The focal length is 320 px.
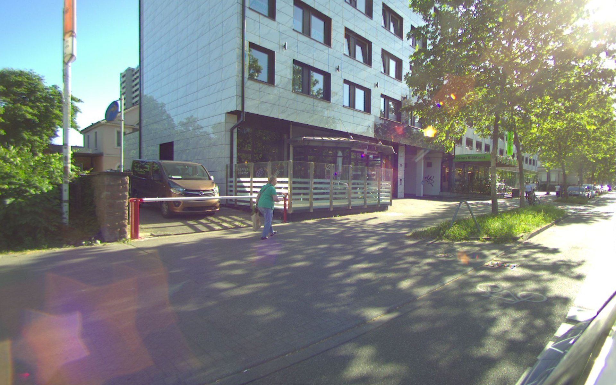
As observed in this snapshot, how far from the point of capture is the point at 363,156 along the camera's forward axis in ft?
77.4

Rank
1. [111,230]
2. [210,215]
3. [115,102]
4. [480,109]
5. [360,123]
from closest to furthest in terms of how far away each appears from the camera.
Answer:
[111,230]
[115,102]
[210,215]
[480,109]
[360,123]

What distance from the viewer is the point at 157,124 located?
20.0 metres

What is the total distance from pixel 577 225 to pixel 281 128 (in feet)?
44.0

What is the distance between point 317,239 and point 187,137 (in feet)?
38.8

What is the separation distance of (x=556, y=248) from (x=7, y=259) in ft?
37.8

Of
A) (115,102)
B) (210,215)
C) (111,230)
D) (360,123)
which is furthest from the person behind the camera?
(360,123)

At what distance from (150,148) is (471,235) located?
19.3m

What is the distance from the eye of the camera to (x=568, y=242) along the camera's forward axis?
8.46m

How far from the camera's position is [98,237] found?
7.38 m

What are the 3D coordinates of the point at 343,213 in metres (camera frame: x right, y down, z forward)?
(1.71, 1.02, 13.58)

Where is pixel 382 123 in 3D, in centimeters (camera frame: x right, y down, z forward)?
(545, -438, 2199)

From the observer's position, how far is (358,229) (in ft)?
31.7

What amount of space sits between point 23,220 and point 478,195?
3154 cm

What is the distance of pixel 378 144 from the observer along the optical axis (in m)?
19.5

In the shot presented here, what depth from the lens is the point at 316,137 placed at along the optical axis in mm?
16677

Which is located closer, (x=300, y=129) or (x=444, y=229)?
(x=444, y=229)

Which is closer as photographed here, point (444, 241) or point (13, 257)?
point (13, 257)

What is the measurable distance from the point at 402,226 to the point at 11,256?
967 centimetres

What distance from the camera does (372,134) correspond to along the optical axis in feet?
69.6

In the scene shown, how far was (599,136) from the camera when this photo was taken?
85.3 feet

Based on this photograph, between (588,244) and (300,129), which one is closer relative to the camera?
(588,244)

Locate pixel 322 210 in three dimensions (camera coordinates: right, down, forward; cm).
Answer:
(74, 85, 1272)
